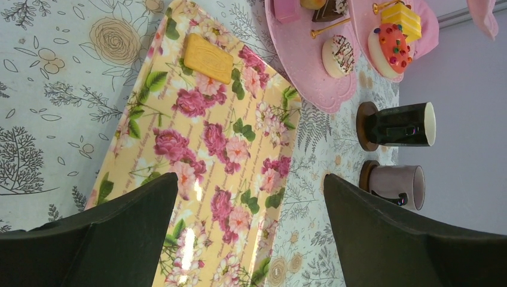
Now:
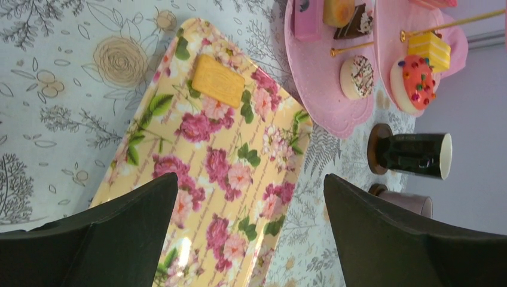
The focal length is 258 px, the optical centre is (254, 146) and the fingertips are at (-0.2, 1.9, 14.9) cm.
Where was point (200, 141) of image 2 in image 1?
[197, 115]
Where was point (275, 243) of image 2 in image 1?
[277, 217]
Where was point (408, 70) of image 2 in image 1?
[384, 35]
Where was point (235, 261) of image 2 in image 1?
[241, 233]
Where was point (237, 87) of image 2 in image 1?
[226, 64]
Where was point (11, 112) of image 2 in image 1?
[16, 87]
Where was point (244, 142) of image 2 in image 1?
[238, 117]
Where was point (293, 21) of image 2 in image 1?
[273, 3]
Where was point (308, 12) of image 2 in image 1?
out of view
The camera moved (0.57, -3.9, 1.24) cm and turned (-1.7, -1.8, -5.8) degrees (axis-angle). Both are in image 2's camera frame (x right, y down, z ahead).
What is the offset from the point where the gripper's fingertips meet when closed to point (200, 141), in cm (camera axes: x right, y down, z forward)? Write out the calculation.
Match in image 1: (197, 115)
Lens distortion: small
With the camera's turn undone = (197, 115) rotated by (1.7, 1.8, 5.8) degrees = (209, 102)
Shift in y = 102 - 141 = -39 px
Pixels from centre = 102 - 146 = -44 px
Depth = (focal length × move down - pixels from centre × move ahead) / shift = (258 × (-3.9) - (-44) × 1.24) / (-39) = (-1006.2 - (-54.56)) / (-39) = -951.64 / (-39) = 24.4 cm
Right of the camera = (x - centre x) × depth / focal length = (200 - 254) × 24.4 / 258 = -5.1 cm
Down from the camera = (y - centre y) × depth / focal length = (141 - 146) × 24.4 / 258 = -0.5 cm
From the fingertips = (right, down, depth) - fingertips = (-5.1, -0.5, 24.4) - (-0.2, 1.9, 14.9) = (-4.9, -2.4, 9.5) cm
Is that point where the fingertips would close? no
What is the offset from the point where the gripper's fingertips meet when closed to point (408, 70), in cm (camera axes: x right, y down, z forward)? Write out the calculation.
Match in image 1: (384, 35)
Lens distortion: small
With the camera's turn undone = (384, 35) rotated by (1.7, 1.8, 5.8) degrees = (407, 38)
Shift in y = 38 - 70 = -32 px
Pixels from centre = 38 - 146 = -108 px
Depth = (focal length × move down - pixels from centre × move ahead) / shift = (258 × (-3.9) - (-108) × 1.24) / (-32) = (-1006.2 - (-133.92)) / (-32) = -872.28 / (-32) = 27.3 cm
Right of the camera ≈ 16.5 cm
Down from the camera ≈ -8.2 cm
From the fingertips = (right, down, depth) - fingertips = (16.5, -8.2, 27.3) - (-0.2, 1.9, 14.9) = (16.7, -10.1, 12.4) cm
Is that point where the fingertips would close? no
